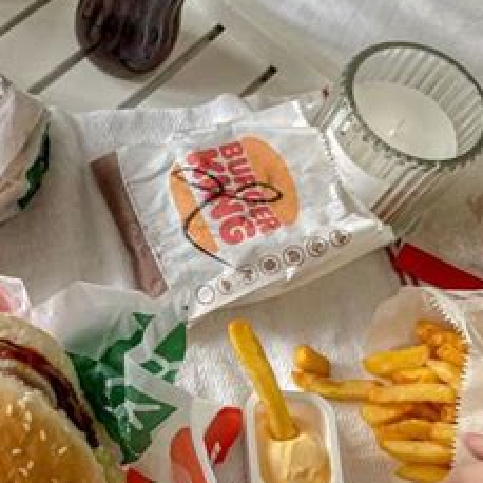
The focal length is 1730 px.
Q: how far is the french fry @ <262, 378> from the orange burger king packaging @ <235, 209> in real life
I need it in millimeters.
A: 81 millimeters.
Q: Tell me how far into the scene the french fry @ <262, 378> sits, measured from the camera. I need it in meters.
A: 0.739 meters.
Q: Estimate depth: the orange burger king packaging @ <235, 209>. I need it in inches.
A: 30.5 inches.
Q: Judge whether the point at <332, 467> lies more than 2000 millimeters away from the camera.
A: No.
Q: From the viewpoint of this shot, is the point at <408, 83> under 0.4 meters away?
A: No.
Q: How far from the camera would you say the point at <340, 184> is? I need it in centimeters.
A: 78.0 centimeters.
